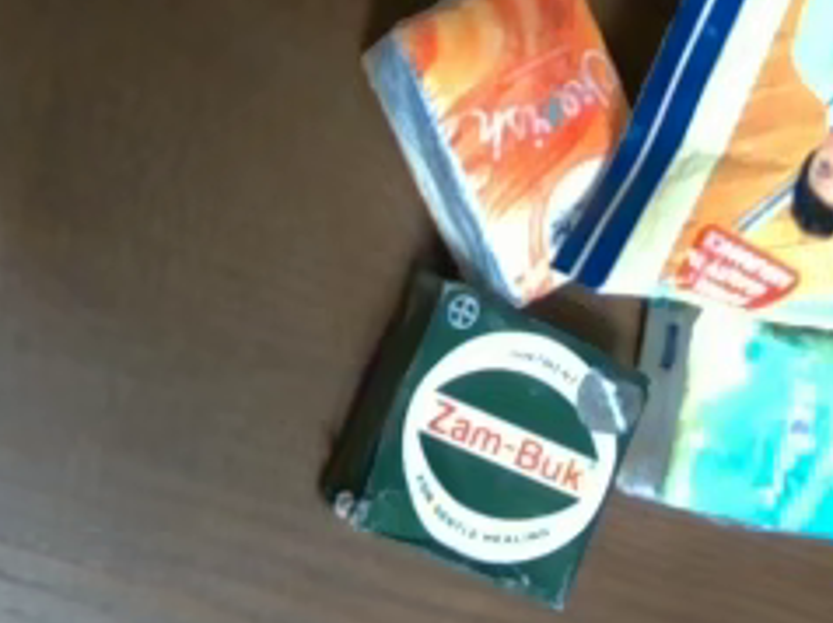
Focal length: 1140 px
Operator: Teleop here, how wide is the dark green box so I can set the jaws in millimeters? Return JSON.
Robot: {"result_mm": 65}
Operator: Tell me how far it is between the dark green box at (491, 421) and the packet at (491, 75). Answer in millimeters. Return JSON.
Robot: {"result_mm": 82}
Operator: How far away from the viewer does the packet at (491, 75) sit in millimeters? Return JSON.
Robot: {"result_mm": 265}
